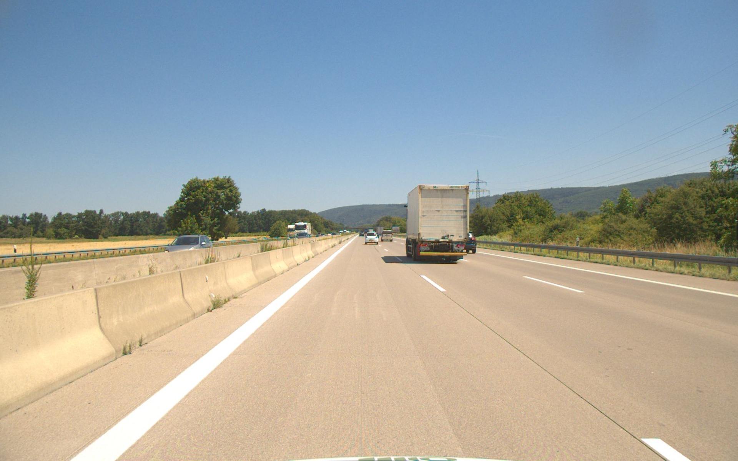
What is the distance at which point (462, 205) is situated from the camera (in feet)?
99.1

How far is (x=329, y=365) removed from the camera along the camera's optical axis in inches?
282

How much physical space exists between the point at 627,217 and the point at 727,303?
142 feet

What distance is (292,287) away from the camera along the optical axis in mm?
17240

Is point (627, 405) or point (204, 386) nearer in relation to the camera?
point (627, 405)

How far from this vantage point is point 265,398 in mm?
5777

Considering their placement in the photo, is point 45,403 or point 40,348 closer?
point 45,403

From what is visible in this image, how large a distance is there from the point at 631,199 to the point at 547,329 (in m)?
50.8

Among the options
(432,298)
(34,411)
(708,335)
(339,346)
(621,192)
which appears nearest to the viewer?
(34,411)

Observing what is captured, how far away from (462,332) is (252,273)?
9334 mm

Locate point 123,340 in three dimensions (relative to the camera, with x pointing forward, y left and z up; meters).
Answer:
(7.74, 3.14, -1.35)

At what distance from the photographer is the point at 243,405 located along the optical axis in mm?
5316

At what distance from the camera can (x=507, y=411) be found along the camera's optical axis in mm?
5378

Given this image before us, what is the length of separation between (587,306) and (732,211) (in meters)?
30.7

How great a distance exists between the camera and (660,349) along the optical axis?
8.27 meters

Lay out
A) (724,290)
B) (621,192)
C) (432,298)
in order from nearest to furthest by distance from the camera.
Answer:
1. (432,298)
2. (724,290)
3. (621,192)

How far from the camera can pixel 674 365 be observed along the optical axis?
7.29m

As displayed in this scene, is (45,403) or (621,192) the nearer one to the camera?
(45,403)

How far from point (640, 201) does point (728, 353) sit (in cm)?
5156

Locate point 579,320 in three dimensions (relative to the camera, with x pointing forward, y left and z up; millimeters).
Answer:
(10940, -3598, -1583)

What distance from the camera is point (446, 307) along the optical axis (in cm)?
1274

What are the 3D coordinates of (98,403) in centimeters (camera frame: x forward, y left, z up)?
(553, 246, -150)

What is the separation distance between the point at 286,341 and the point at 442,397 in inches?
136
